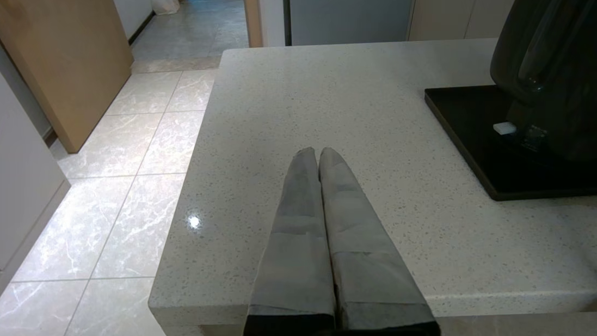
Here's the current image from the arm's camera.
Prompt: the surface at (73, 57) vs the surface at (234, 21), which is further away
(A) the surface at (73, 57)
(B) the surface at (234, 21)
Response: (B)

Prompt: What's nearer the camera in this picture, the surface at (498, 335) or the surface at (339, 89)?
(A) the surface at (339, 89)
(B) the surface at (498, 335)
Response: (A)

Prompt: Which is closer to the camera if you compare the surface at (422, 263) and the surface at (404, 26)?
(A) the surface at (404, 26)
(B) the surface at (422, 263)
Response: (B)

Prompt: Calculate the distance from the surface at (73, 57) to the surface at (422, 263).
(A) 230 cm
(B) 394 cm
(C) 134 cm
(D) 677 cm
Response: (A)

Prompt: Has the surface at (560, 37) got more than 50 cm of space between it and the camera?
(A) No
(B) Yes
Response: (A)

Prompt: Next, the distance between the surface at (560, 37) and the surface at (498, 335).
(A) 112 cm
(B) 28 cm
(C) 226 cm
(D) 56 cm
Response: (A)

